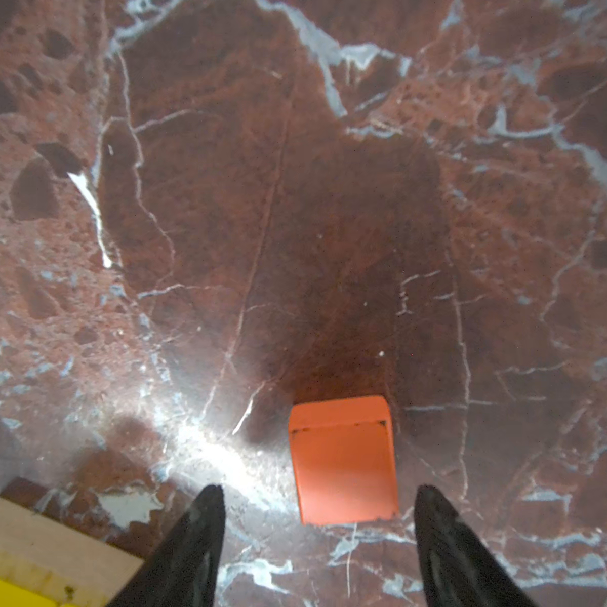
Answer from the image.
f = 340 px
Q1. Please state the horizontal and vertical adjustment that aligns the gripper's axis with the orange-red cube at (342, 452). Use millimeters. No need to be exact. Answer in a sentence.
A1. Slide 9 mm to the right and 9 mm up.

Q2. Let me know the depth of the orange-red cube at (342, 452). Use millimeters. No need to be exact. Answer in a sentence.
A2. It's 97 mm away.

